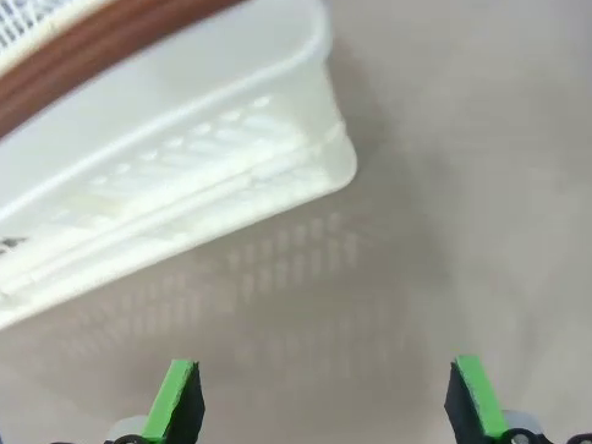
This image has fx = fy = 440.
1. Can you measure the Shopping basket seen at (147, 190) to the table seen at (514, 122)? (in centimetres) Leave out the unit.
22.2
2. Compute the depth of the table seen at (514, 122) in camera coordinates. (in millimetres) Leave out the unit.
256
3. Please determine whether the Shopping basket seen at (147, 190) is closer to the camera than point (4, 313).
Yes
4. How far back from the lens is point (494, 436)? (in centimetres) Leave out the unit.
9.1
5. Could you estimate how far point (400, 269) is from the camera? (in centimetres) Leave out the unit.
25.8
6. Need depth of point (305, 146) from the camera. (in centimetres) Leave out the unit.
17.6
